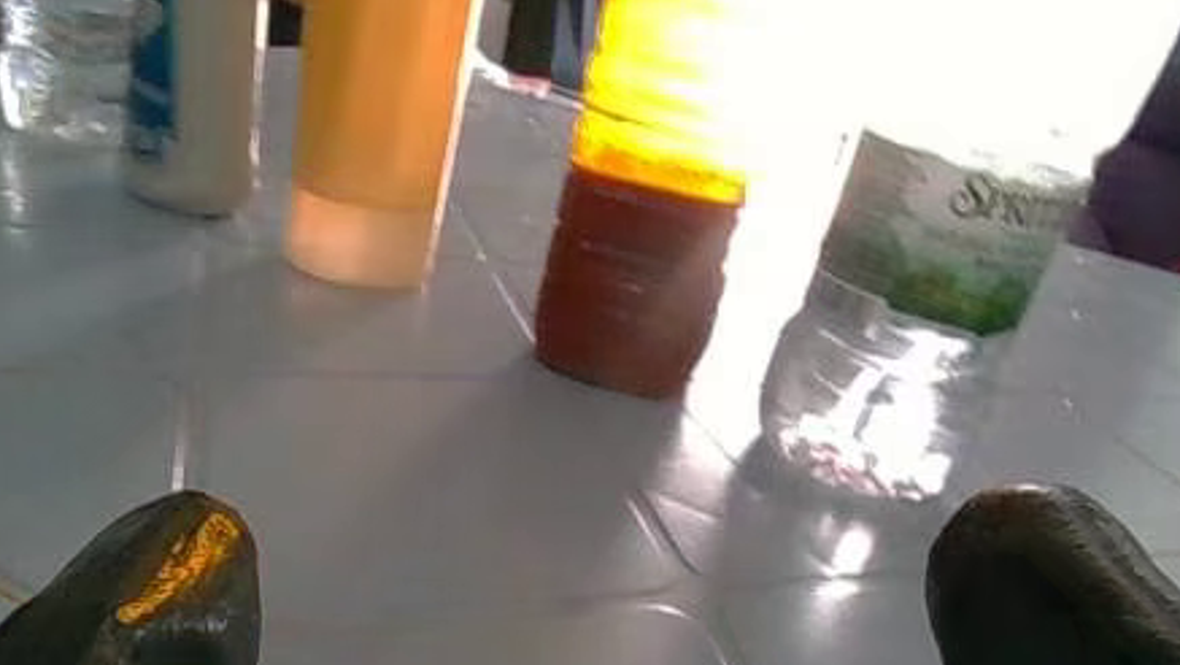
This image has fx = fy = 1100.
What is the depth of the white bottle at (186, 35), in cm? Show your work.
Real size ≈ 4.6 cm
Edges: (132, 32), (262, 41)
Apparent size = √((262 − 132)² + (41 − 32)²) = 130 px
Distance = focal length × real size ÷ apparent size = 1100 × 4.6 ÷ 130 = 38.9 cm
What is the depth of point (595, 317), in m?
0.349
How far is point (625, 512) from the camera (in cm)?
28.3
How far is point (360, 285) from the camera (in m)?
0.395
